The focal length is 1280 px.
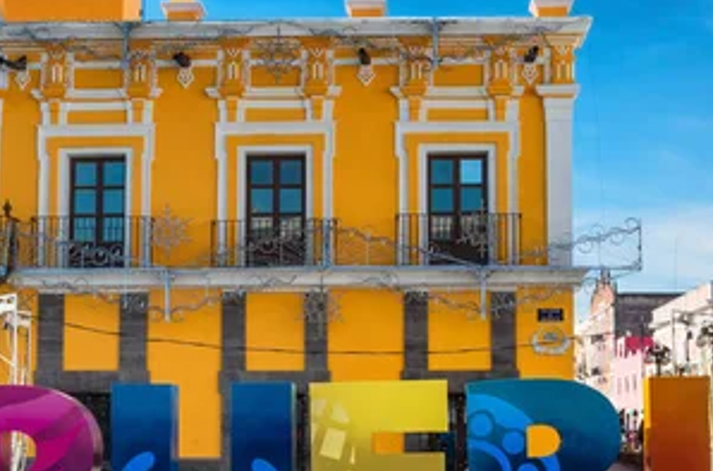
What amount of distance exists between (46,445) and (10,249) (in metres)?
12.1

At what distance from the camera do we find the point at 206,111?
19363 millimetres

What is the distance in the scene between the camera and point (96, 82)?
19.6 metres

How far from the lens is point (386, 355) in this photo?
18515mm

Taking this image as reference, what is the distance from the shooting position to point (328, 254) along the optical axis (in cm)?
1861

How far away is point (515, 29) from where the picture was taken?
18677 mm

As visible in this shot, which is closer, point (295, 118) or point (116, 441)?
point (116, 441)

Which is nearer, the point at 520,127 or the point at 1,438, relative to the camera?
the point at 1,438

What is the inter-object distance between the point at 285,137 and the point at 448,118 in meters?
2.42

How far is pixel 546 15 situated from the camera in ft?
62.5

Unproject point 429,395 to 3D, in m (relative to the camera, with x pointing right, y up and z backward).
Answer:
(0.42, -0.93, -7.40)

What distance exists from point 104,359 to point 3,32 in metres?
5.08

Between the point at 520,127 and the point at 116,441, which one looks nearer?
the point at 116,441

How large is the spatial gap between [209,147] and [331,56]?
7.40ft

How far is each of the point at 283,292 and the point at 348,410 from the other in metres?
11.3

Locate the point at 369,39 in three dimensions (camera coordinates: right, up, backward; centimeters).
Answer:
(20, 286, -1901)

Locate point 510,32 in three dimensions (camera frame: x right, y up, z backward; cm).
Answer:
(223, 292, -1871)

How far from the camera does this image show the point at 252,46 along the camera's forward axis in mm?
19302

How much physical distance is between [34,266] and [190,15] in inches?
182

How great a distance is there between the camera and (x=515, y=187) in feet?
61.4

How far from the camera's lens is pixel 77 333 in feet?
62.1
